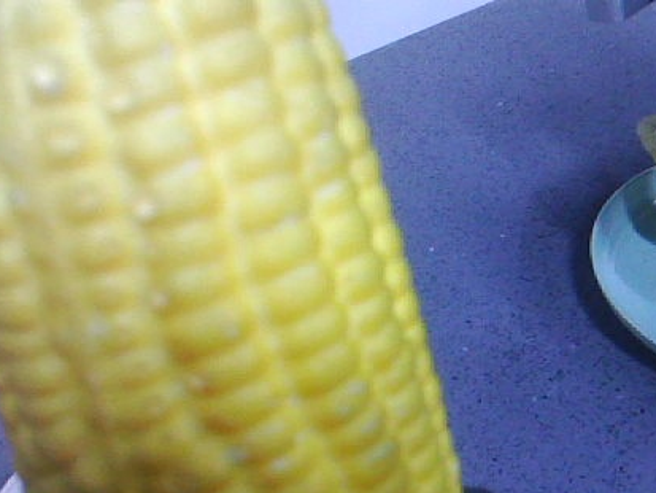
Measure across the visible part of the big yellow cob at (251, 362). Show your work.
Physical span ≈ 4.5 cm
Endpoints: (7, 426), (420, 318)
Apparent span = √((420 - 7)² + (426 - 318)²) = 427 px
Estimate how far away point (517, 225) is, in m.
0.525
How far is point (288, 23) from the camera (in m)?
0.072
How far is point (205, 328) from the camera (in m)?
0.071
